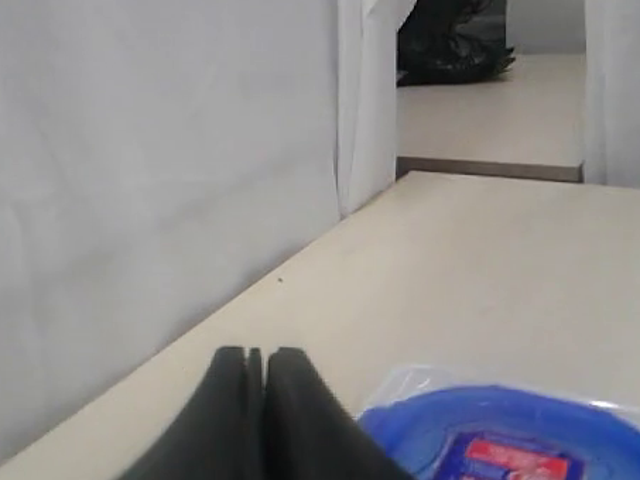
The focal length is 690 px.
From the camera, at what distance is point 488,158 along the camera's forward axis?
110.9 cm

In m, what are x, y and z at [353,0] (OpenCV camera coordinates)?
(0.038, -0.275, 0.808)

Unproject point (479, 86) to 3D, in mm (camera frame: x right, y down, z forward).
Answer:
(380, -367, 1706)

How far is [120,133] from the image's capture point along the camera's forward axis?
53.9 cm

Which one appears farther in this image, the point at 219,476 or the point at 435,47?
the point at 435,47

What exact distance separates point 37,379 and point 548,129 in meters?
1.011

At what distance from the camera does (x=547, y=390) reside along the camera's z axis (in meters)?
0.512

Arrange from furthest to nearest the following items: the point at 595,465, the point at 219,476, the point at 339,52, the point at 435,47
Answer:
the point at 435,47 > the point at 339,52 > the point at 595,465 > the point at 219,476

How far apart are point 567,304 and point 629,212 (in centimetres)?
26.2

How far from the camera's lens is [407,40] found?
1.863 meters

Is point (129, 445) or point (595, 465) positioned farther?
point (129, 445)

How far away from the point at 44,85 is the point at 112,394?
0.239 metres

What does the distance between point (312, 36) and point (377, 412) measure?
618mm

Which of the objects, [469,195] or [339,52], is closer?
[339,52]

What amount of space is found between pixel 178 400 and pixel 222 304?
0.166 meters

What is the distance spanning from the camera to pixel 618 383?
516mm

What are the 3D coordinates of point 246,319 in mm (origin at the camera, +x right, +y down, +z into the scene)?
(-68, 74, 643)

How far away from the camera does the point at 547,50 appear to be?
2.183m

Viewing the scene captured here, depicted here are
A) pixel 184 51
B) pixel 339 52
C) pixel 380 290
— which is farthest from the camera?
pixel 339 52

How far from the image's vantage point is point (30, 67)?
0.461 meters

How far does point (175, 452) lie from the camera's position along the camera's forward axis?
82mm

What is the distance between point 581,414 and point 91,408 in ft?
1.341

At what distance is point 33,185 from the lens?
473 mm
